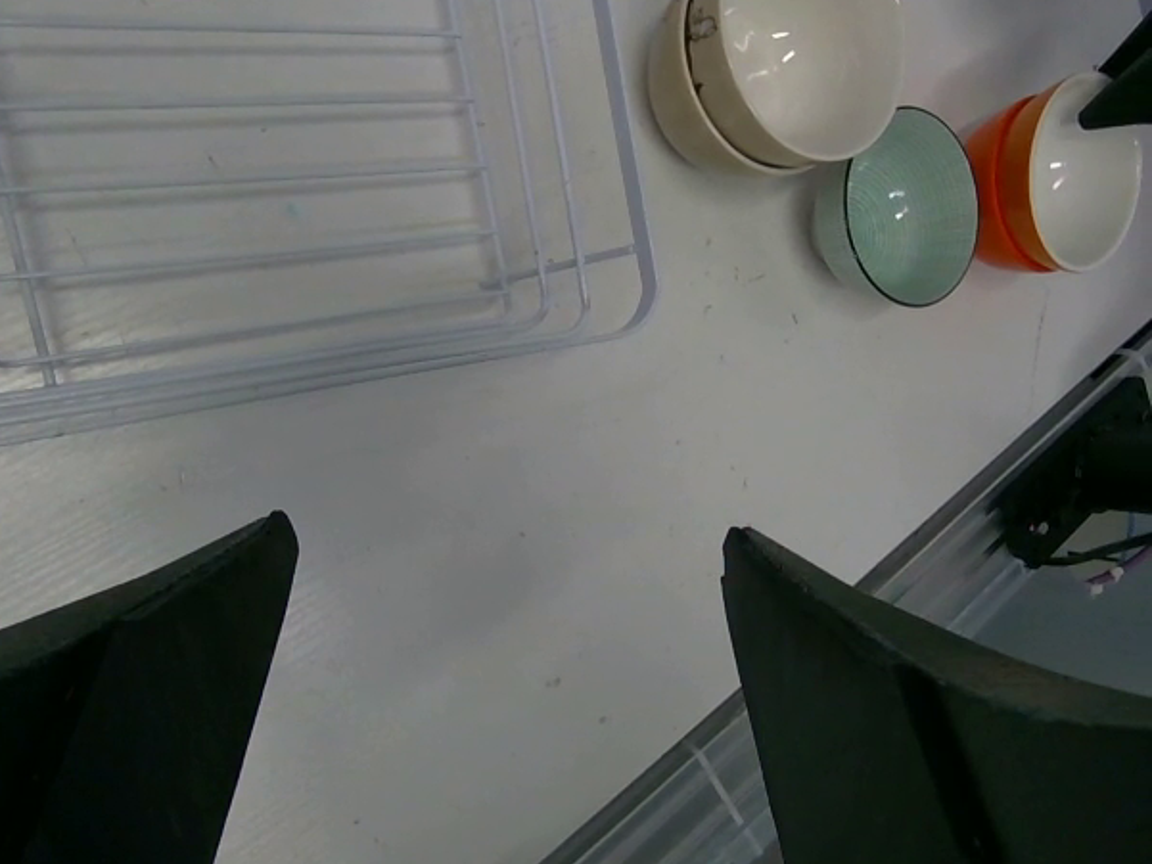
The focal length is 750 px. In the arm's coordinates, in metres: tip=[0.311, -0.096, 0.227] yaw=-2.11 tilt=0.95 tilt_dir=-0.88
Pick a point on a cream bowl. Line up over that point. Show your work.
Cream bowl: pixel (796, 64)
Spot straight below the gripper: (321, 484)
Offset right in the picture ≈ 0.241 m
Offset up in the picture ≈ 0.230 m
Picture right, in the arm's axes = (cos(yaw), sin(yaw)) = (cos(-2.11), sin(-2.11)) = (-0.513, -0.858)
Picture up, in the arm's axes = (-sin(yaw), cos(yaw)) = (0.858, -0.513)
Move = offset right × picture right + offset up × picture up = 0.241 × (-0.513, -0.858) + 0.230 × (0.858, -0.513) = (0.074, -0.325) m
Goal = tip + move = (0.311, -0.096) + (0.074, -0.325) = (0.385, -0.421) m
Length of the move = √(0.074² + (-0.325)²) = 0.333 m
Lined up before moving (within 0.02 m)? 0.333 ≥ 0.02, so no
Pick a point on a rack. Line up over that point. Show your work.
Rack: pixel (190, 211)
Spot straight below the gripper: (321, 484)
Offset right in the picture ≈ -0.057 m
Offset up in the picture ≈ 0.117 m
Picture right, in the arm's axes = (cos(yaw), sin(yaw)) = (cos(-2.11), sin(-2.11)) = (-0.513, -0.858)
Picture up, in the arm's axes = (-sin(yaw), cos(yaw)) = (0.858, -0.513)
Move = offset right × picture right + offset up × picture up = -0.057 × (-0.513, -0.858) + 0.117 × (0.858, -0.513) = (0.130, -0.011) m
Goal = tip + move = (0.311, -0.096) + (0.130, -0.011) = (0.441, -0.107) m
Length of the move = √(0.130² + (-0.011)²) = 0.130 m
Lined up before moving (within 0.02 m)? 0.130 ≥ 0.02, so no
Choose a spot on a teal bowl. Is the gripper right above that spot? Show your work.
Teal bowl: pixel (898, 225)
Spot straight below the gripper: (321, 484)
Offset right in the picture ≈ 0.341 m
Offset up in the picture ≈ 0.161 m
Picture right, in the arm's axes = (cos(yaw), sin(yaw)) = (cos(-2.11), sin(-2.11)) = (-0.513, -0.858)
Picture up, in the arm's axes = (-sin(yaw), cos(yaw)) = (0.858, -0.513)
Move = offset right × picture right + offset up × picture up = 0.341 × (-0.513, -0.858) + 0.161 × (0.858, -0.513) = (-0.037, -0.375) m
Goal = tip + move = (0.311, -0.096) + (-0.037, -0.375) = (0.274, -0.471) m
Length of the move = √((-0.037)² + (-0.375)²) = 0.377 m
Lined up (within 0.02 m)? 0.377 ≥ 0.02, so no
